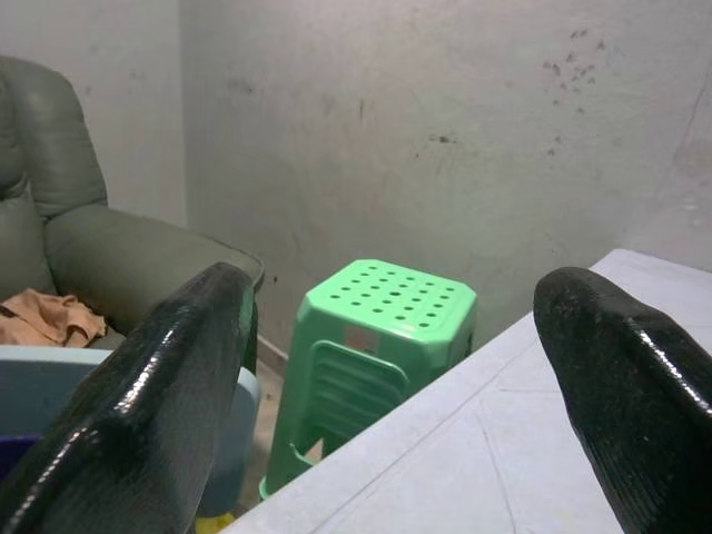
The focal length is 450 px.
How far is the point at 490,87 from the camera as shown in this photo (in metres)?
0.839

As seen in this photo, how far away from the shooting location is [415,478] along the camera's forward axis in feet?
0.753

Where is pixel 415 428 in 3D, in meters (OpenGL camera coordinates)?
(0.038, -0.100, -0.266)

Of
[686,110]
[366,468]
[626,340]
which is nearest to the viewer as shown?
[626,340]

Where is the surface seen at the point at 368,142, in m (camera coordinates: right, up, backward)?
(0.039, 0.271, -1.029)

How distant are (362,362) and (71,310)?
55.7cm

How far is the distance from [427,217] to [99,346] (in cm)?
68.4

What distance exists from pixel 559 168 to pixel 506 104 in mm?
154

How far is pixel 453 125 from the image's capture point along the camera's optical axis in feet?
2.925

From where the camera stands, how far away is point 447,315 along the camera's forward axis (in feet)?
2.471

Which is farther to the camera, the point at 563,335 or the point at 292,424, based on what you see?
the point at 292,424

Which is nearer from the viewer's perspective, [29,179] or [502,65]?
[502,65]

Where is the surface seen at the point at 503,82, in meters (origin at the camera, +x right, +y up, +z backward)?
(0.281, 0.330, -0.825)

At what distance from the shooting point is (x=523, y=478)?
0.780ft

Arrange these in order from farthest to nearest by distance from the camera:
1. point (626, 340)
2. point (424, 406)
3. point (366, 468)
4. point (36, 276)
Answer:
1. point (36, 276)
2. point (424, 406)
3. point (366, 468)
4. point (626, 340)

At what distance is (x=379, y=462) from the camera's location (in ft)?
0.782

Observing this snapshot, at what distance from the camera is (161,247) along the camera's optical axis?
3.005 feet

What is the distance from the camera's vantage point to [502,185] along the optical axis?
85.5 centimetres

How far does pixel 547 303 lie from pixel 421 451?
0.597 feet

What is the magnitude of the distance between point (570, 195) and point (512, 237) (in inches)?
5.00

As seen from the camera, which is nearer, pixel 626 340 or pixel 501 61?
pixel 626 340

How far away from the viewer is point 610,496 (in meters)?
0.075

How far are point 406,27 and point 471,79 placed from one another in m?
0.184
